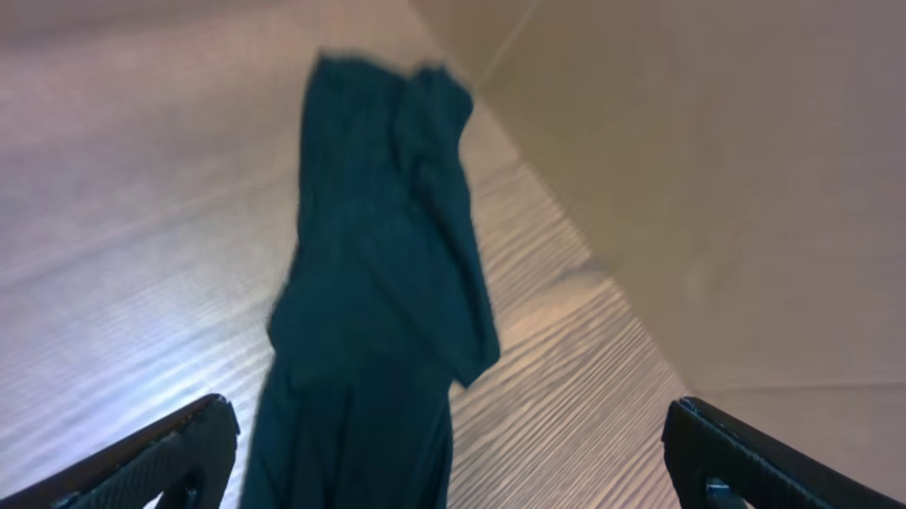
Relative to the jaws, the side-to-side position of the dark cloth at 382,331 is 5.2 cm left.
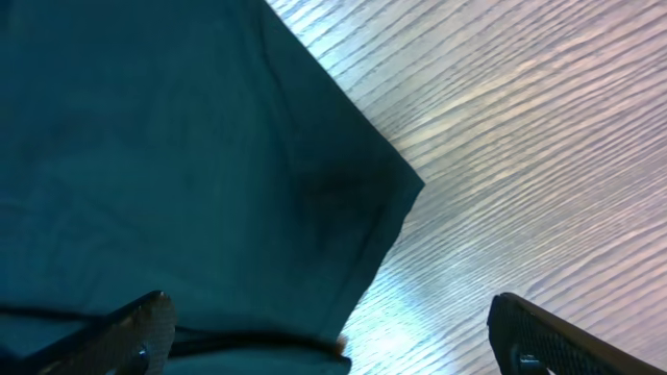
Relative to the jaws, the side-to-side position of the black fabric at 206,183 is 9.6 cm left.
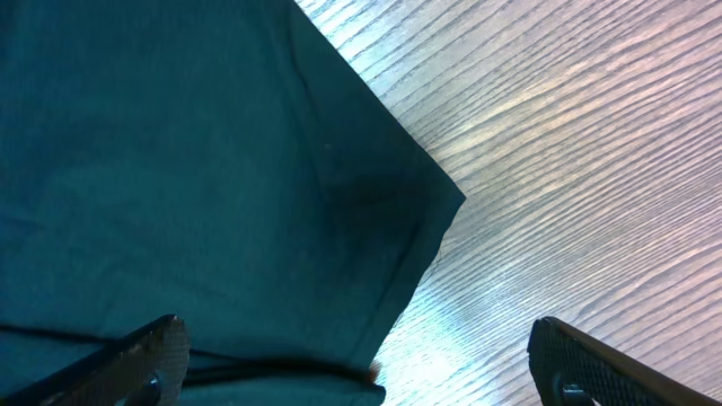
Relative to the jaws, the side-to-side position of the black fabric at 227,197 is 9.4 cm left.
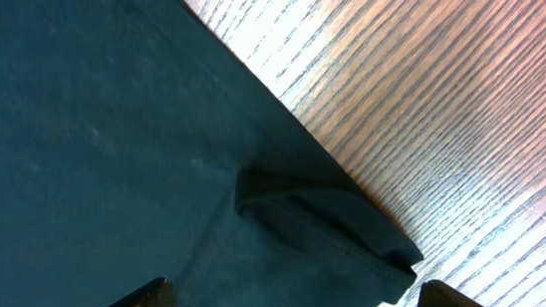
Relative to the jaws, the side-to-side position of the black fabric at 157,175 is 8.3 cm left.
